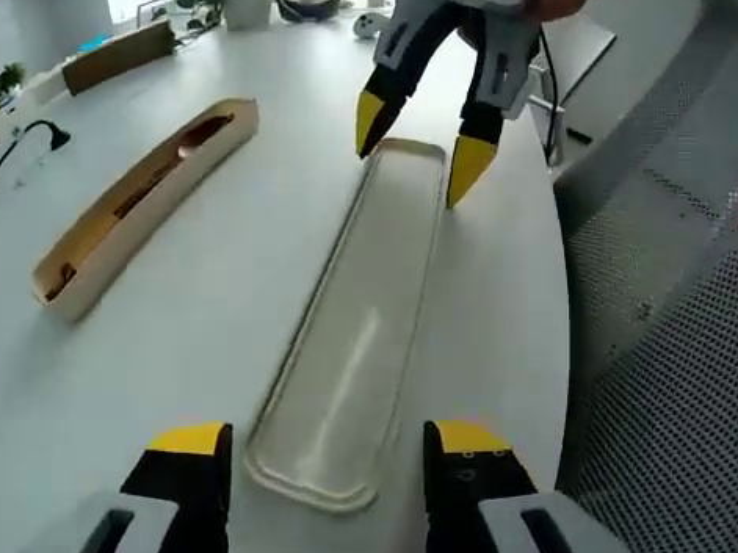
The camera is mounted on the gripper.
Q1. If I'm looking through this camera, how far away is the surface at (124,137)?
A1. 28.1 centimeters

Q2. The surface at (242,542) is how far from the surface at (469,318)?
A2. 14.4 centimeters

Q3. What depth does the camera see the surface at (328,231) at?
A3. 19.1 centimeters

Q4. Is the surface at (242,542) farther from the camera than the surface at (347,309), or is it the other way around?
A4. The surface at (347,309)

